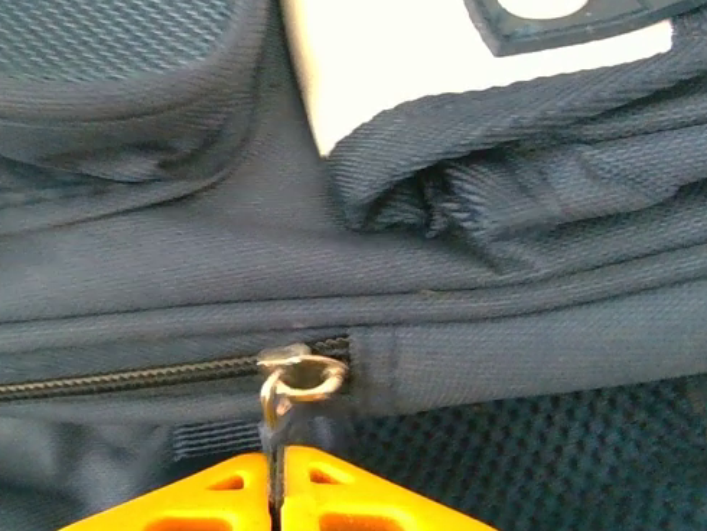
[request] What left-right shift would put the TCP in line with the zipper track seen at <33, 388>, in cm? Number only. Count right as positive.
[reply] -5.4
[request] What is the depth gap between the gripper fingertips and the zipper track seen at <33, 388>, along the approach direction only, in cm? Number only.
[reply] 2.9
